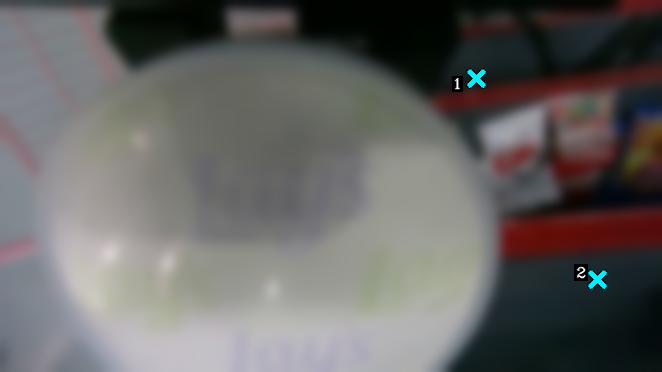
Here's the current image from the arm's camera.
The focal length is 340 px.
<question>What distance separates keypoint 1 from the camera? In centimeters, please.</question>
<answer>105.3</answer>
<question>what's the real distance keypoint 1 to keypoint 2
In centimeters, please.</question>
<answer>82.5</answer>
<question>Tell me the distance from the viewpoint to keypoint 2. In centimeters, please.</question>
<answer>37.1</answer>
